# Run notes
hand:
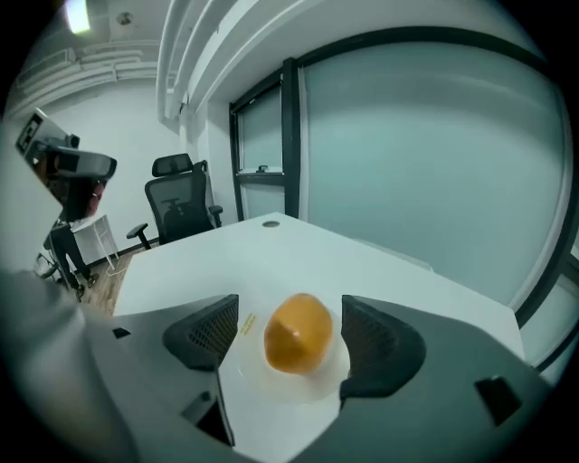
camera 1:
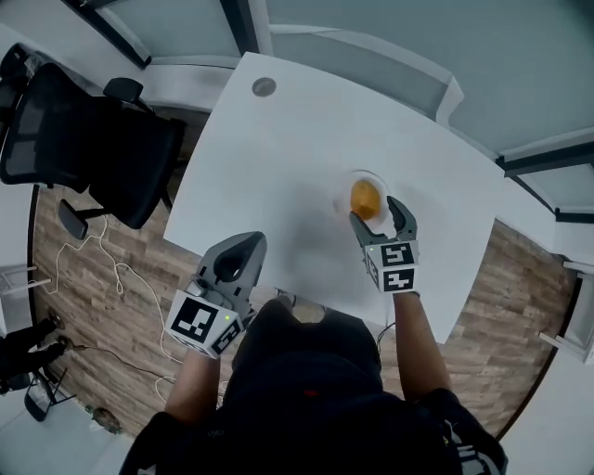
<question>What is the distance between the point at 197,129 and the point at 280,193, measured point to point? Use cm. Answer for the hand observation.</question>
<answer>156.1</answer>
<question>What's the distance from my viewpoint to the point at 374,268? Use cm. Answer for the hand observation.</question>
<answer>28.6</answer>
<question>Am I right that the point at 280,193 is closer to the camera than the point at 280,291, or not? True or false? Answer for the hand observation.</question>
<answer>false</answer>
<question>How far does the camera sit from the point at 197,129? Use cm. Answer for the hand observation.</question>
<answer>139.1</answer>
